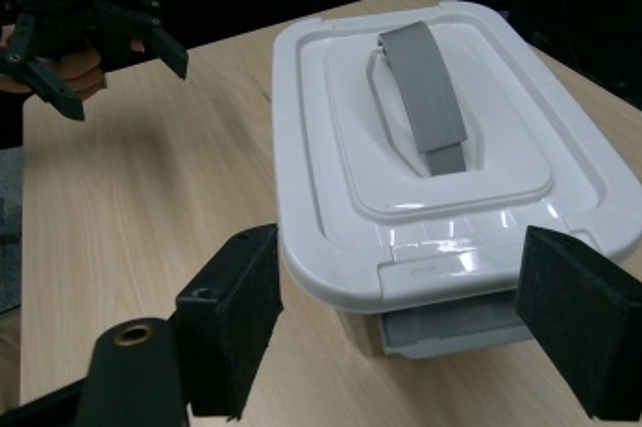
If I poke the grey latch on its right side, will it slide toward the centre of the photo?
yes
Scanning this photo from top to bottom, which do you reach first, the grey handle or the grey latch?
the grey handle
Is less or more of the grey latch found on the photo's right half than on its left half?
more
If the grey handle must leave the photo by the nearest side, which way does it travel, left or right?
right
